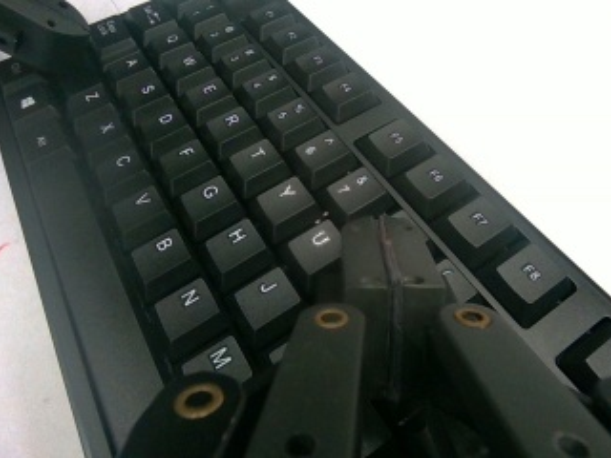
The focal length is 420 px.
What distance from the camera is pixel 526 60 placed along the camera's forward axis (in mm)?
176

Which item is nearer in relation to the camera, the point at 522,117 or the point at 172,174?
the point at 172,174

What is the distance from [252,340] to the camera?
0.106 m

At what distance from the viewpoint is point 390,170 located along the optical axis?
5.04 inches

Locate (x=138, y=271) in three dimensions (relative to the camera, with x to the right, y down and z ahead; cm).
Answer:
(-4.6, 1.2, 11.9)

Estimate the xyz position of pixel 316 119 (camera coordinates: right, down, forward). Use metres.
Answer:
(0.004, -0.037, 0.140)

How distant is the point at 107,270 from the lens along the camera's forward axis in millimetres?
122

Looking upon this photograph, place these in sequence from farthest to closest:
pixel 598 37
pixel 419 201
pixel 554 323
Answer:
pixel 598 37 > pixel 419 201 > pixel 554 323

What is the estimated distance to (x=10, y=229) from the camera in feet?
0.509

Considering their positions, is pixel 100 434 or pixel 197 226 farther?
pixel 197 226

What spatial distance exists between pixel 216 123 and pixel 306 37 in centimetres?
5.4

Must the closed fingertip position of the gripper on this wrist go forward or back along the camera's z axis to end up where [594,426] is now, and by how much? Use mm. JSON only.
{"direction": "back", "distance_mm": 65}

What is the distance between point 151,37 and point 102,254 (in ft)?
0.324

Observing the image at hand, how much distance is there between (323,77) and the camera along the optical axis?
15.2cm

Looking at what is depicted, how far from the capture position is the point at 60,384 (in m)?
0.125

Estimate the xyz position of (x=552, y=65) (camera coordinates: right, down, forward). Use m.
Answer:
(0.109, -0.072, 0.173)

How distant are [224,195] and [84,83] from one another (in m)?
0.084

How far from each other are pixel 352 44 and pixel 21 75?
13.6cm

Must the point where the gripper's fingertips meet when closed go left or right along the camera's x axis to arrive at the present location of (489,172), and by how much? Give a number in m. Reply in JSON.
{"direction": "right", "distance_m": 0.050}

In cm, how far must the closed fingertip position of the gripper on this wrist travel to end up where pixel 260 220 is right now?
3.5

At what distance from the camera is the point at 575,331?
0.096 meters

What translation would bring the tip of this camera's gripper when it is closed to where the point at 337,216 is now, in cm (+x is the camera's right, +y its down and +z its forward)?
(-0.9, -1.0, 1.0)

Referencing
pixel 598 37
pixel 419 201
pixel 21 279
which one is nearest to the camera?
pixel 419 201

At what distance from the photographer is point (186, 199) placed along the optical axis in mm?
129

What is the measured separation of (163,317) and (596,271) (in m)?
0.130

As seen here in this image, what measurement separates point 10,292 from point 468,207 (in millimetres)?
147

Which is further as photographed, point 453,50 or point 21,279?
point 453,50
